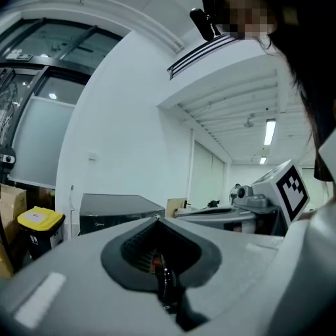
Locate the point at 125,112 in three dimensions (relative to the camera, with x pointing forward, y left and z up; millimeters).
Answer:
(1208, 588, 790)

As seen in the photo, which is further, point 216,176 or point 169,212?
point 216,176

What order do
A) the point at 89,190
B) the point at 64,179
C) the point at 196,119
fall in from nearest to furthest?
the point at 64,179
the point at 89,190
the point at 196,119

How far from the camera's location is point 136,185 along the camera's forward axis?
1.357 m

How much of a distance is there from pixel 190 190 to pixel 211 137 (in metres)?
1.803

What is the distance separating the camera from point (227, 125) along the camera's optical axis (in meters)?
2.261

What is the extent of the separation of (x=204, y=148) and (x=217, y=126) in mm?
883

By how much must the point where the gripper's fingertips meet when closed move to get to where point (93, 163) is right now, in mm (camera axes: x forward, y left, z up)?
(850, 853, 110)

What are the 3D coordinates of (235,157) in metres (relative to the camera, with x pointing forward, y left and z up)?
(4.650, -3.501, 0.529)

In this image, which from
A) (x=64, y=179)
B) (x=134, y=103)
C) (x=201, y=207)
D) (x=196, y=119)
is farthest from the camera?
(x=201, y=207)

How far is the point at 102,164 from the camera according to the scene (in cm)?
103.8

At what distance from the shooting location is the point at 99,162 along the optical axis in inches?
39.74

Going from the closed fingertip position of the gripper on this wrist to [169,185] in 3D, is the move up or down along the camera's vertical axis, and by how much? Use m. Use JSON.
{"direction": "down", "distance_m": 0.270}

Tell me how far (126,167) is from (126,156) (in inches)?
5.99

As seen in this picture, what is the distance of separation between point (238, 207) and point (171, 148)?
178.4 centimetres

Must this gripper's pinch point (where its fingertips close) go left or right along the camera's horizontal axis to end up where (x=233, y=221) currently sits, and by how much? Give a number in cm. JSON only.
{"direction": "right", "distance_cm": 8.2}

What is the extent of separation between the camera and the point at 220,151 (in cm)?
382.7

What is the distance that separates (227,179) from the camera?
189.20 inches

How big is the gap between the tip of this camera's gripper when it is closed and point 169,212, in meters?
1.898

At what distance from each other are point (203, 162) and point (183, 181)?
1319mm

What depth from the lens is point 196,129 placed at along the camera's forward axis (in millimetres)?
2472

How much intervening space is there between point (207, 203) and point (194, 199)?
1.016 metres

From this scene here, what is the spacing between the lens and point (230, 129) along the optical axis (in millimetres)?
2400

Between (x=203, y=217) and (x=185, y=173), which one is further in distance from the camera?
(x=185, y=173)

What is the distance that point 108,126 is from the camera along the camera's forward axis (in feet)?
3.485

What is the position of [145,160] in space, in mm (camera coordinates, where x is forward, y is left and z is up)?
(1462, 340, 115)

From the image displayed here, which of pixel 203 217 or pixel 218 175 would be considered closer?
pixel 203 217
